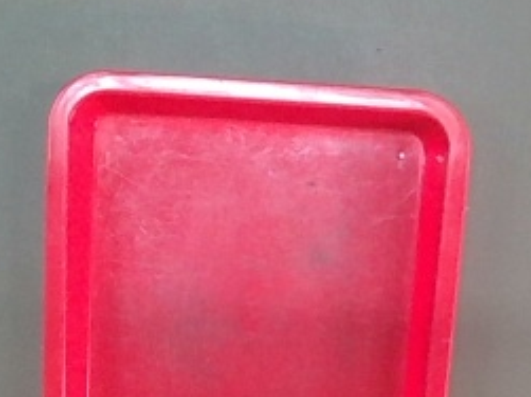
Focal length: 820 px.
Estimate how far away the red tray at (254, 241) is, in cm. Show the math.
Actual size ≈ 26.3 cm
Edges: (47, 319), (451, 340)
Apparent size = √((451 - 47)² + (340 - 319)²) = 405 px
Depth = focal length · actual size / apparent size = 820 · 26.3 / 405 = 53.2 cm
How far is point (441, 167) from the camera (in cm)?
52.6
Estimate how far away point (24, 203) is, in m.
0.547
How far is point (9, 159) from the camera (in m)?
0.542
